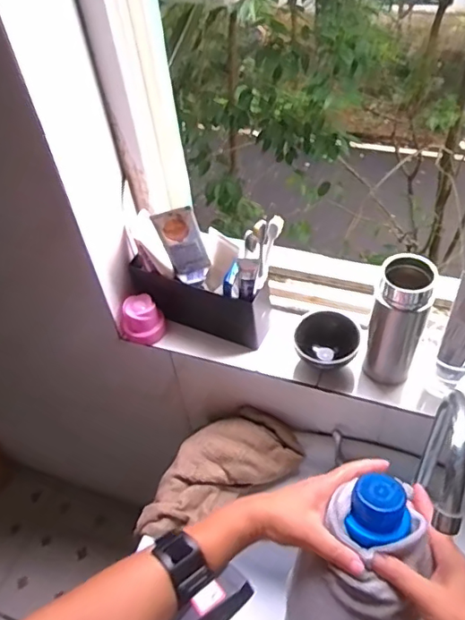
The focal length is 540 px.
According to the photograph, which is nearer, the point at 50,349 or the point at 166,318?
the point at 166,318

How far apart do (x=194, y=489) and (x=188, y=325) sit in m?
0.230

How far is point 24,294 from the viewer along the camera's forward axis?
1.500 meters

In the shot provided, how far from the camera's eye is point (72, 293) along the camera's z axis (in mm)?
1600

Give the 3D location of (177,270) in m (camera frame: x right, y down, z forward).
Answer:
(-0.073, -0.052, 0.714)

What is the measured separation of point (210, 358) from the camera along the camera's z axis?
74.5cm

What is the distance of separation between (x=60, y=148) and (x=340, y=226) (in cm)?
233.9

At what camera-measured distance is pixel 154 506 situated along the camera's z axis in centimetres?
72.3

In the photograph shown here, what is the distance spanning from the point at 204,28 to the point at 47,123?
7.002 ft

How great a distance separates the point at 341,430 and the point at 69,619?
0.435m

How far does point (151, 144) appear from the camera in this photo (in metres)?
0.707

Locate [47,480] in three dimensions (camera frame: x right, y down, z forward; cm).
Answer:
(-48.6, 45.1, 140.3)

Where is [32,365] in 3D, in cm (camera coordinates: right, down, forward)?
(-60.2, 16.8, 161.1)

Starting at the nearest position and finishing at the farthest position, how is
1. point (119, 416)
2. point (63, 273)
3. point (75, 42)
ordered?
point (75, 42) → point (63, 273) → point (119, 416)

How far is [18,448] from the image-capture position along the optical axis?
1682 millimetres

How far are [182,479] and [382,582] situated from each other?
12.85 inches

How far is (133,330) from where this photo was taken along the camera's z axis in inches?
29.47

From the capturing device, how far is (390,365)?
2.201 ft

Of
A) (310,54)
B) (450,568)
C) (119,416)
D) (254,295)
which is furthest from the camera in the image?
(310,54)

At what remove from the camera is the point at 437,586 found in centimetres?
46.4

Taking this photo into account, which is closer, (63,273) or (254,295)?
(254,295)

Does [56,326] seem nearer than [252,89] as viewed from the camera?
Yes

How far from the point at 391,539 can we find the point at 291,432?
0.286 metres
